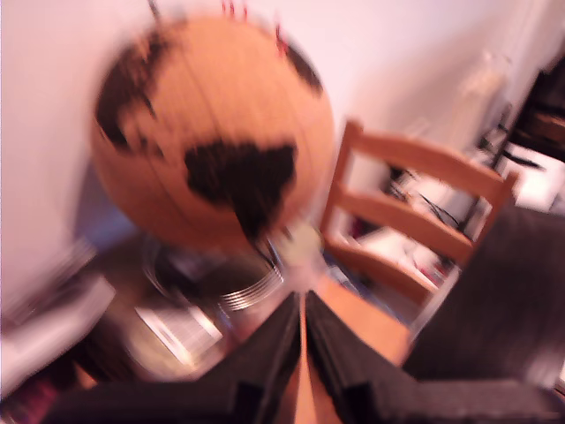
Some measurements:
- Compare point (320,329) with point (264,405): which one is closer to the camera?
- point (264,405)
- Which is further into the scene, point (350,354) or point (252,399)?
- point (350,354)
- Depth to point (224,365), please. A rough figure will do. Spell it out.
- three inches
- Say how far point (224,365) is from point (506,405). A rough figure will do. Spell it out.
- two inches
